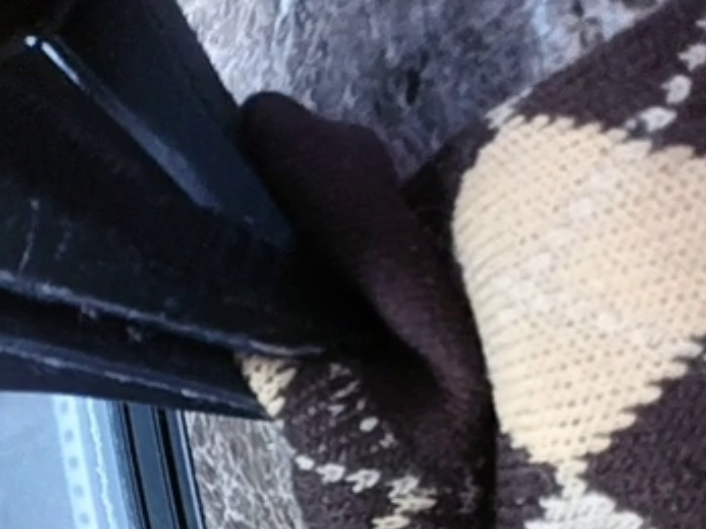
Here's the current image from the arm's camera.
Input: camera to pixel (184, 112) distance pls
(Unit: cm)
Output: Depth: 8.1 cm.
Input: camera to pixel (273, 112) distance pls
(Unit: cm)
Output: Depth: 8.7 cm.
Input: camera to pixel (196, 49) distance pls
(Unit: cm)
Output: Depth: 8.4 cm.
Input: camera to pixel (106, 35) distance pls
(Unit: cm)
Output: Depth: 7.9 cm.
